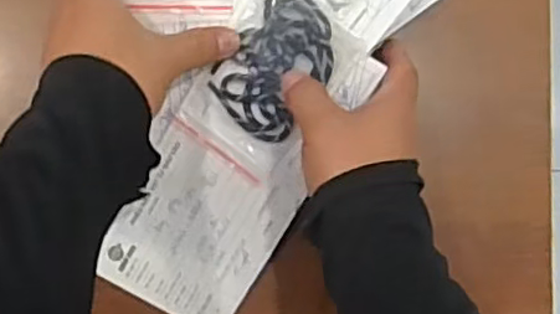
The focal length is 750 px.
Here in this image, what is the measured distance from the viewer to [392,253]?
0.376 metres

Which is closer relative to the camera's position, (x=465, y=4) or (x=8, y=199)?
(x=8, y=199)

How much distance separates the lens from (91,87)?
1.258ft

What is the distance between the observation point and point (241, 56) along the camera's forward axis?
465 millimetres

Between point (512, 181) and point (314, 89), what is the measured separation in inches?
6.86

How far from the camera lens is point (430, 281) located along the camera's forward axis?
0.374 metres

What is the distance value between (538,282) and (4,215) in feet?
1.186

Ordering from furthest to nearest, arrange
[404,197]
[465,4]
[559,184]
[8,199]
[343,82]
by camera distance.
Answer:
1. [559,184]
2. [465,4]
3. [343,82]
4. [404,197]
5. [8,199]

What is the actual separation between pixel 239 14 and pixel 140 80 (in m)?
0.091

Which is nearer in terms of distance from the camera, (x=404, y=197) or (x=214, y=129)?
(x=404, y=197)

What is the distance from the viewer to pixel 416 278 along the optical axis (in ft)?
1.221

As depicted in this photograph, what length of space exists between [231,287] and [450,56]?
0.712 ft

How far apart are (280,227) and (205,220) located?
0.159 feet

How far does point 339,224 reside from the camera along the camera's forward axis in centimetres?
39.0

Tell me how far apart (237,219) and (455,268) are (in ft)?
0.503

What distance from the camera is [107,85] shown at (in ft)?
1.267

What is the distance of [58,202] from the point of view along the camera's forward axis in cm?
34.9

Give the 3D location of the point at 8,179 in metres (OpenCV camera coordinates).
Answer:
(-0.119, 0.010, 0.337)

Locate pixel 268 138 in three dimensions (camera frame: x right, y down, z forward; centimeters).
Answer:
(-0.7, -1.2, 47.4)

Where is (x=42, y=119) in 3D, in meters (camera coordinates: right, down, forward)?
(-0.114, -0.018, 0.369)

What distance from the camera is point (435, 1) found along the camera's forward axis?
1.630 ft

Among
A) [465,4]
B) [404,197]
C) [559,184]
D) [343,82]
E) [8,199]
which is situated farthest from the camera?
[559,184]

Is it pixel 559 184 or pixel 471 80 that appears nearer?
pixel 471 80
